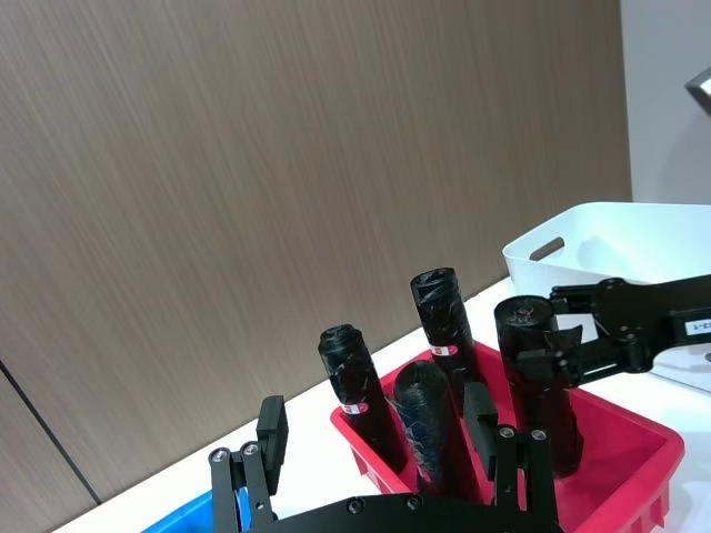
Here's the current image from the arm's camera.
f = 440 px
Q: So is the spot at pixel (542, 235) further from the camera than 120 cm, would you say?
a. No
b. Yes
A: a
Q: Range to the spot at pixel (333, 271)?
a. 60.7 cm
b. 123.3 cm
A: a
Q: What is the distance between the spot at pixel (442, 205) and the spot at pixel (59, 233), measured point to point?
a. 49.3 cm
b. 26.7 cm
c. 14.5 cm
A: a
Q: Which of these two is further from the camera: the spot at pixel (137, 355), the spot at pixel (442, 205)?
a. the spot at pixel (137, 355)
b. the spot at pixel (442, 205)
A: b
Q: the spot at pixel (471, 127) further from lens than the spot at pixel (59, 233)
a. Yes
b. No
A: a
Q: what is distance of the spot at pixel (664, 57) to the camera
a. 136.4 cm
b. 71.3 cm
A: b
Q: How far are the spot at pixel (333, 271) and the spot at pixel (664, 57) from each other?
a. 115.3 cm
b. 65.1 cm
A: b
